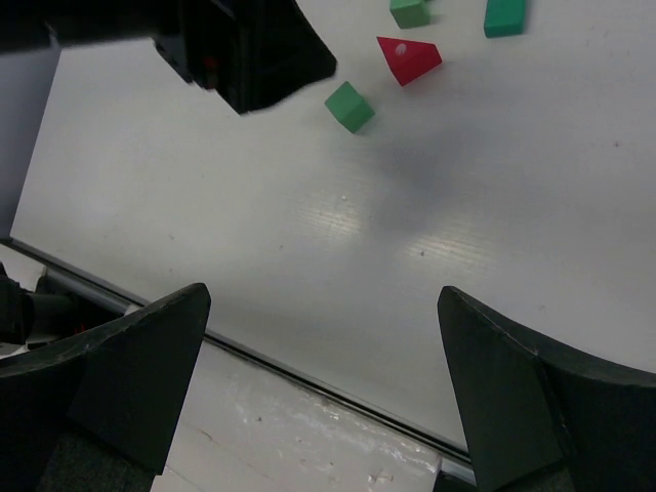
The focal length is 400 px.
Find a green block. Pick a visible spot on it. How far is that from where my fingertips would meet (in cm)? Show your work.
Where the fingertips would meet: pixel (321, 294), depth: about 14.9 cm
Green block: pixel (350, 108), depth: about 36.3 cm
Ahead = object depth - fingertip depth = 36.3 - 14.9 = 21.4 cm
Right of the fingertips: about 1.8 cm
Down from the fingertips: about -14.1 cm
Straight-line distance = sqrt(ahead^2 + right^2 + down^2) = sqrt(21.4^2 + 1.8^2 + (-14.1)^2) = 25.7 cm
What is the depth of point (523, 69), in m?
0.32
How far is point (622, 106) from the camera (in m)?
0.29
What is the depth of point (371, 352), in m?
0.35
